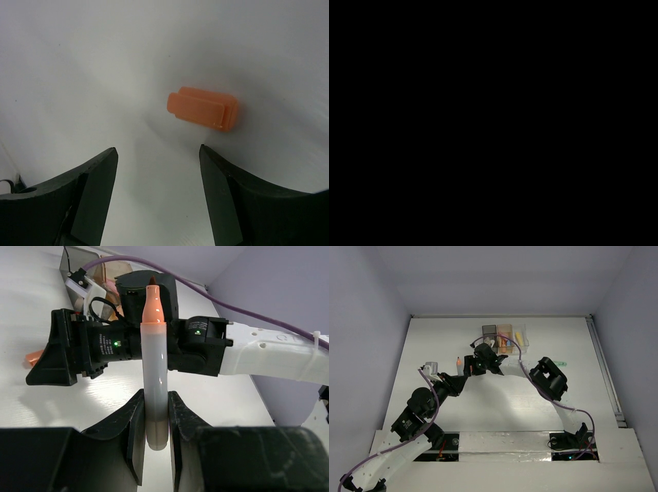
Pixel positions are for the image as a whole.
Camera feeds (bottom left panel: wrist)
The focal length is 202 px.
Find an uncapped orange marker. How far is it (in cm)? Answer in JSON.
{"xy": [154, 359], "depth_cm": 10.7}
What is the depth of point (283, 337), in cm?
25.8
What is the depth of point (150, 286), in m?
0.10
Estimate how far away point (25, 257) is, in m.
0.43
